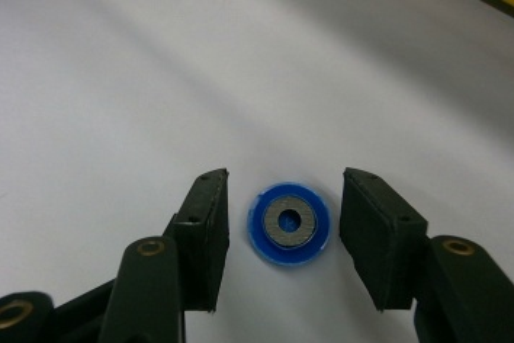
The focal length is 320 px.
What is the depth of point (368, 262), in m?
0.078
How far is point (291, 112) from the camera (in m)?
0.133
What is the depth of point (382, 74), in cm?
13.5
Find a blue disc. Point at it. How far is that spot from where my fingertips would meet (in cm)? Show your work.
Where the fingertips would meet: pixel (284, 192), depth ≈ 11.2 cm
Blue disc: pixel (288, 255), depth ≈ 11.1 cm
Ahead = object depth - fingertip depth = 11.1 - 11.2 = -0.1 cm
Right of the fingertips ≈ 0.1 cm
Down from the fingertips ≈ 2.2 cm
Total distance = √(ahead² + right² + down²) = √((-0.1)² + 0.1² + 2.2²) = 2.2 cm
